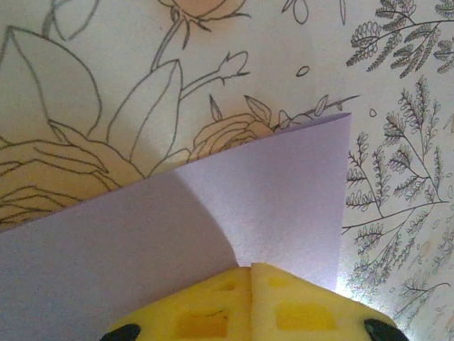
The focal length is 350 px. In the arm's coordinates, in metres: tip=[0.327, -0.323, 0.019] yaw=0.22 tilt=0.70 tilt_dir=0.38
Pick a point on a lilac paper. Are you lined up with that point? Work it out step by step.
Lilac paper: at (39, 288)
Where the gripper would land if lowered vertically: (248, 279)
Gap right in the picture ≈ -0.046 m
Gap up in the picture ≈ 0.023 m (measured in the arm's xy plane; from this camera angle, the point appears below the landing spot)
Picture right, in the arm's axes = (cos(yaw), sin(yaw)) = (cos(0.22), sin(0.22)) = (0.976, 0.218)
Picture up, in the arm's axes = (-sin(yaw), cos(yaw)) = (-0.218, 0.976)
Move = gap right × picture right + gap up × picture up = -0.046 × (0.976, 0.218) + 0.023 × (-0.218, 0.976) = (-0.050, 0.012) m
New position = tip + move = (0.327, -0.323) + (-0.050, 0.012) = (0.277, -0.311) m
Distance to move = √((-0.050)² + 0.012²) = 0.051 m
Lined up (within 0.02 m)? 0.051 ≥ 0.02, so no
